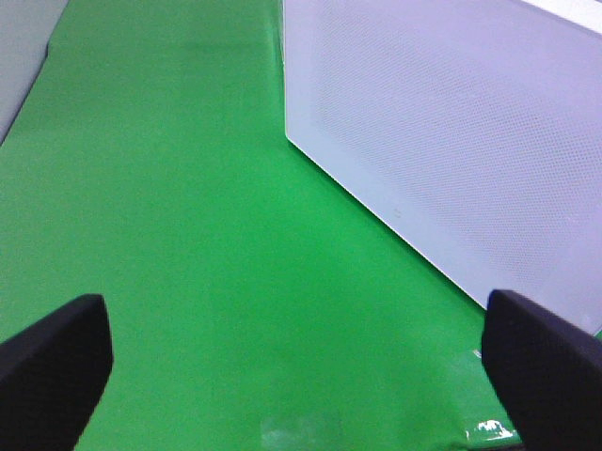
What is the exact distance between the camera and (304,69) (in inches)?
18.09

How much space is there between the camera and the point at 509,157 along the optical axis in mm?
301

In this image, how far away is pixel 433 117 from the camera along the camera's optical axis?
0.342 metres

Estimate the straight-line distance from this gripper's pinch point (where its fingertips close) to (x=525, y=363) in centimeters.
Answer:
5.3

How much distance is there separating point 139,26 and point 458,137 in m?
0.619

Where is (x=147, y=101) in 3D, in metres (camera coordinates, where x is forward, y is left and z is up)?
(0.620, 0.202, 0.138)

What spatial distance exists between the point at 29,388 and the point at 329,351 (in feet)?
1.027

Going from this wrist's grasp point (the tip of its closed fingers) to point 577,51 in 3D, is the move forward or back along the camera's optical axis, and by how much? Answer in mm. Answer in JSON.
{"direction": "forward", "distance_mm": 116}

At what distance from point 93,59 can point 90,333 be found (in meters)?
0.682

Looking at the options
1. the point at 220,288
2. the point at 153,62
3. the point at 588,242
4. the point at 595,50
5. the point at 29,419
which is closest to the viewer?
the point at 29,419

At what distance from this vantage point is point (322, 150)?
502mm

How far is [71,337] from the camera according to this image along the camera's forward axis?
3.95 inches

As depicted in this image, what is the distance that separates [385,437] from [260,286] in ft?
0.524

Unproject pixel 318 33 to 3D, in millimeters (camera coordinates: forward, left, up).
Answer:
(417, -17, 154)

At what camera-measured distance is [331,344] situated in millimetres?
382

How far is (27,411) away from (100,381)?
0.096 ft

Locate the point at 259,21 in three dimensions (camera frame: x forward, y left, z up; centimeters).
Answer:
(77.3, 6.7, 30.5)

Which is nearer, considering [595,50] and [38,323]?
[38,323]

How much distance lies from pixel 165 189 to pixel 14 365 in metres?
0.437

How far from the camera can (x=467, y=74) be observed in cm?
30.0

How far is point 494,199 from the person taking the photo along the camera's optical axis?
32.9cm

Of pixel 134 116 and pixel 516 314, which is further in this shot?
pixel 134 116

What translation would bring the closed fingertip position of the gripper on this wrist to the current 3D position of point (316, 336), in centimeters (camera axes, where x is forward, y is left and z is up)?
(26.6, -1.4, -7.8)

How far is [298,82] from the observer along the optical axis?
479mm

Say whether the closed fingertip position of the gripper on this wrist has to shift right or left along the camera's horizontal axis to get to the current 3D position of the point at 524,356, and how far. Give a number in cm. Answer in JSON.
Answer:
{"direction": "right", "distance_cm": 5.0}

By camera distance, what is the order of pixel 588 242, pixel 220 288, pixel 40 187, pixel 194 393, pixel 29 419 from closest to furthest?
pixel 29 419 → pixel 588 242 → pixel 194 393 → pixel 220 288 → pixel 40 187

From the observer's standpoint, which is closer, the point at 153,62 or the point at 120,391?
the point at 120,391
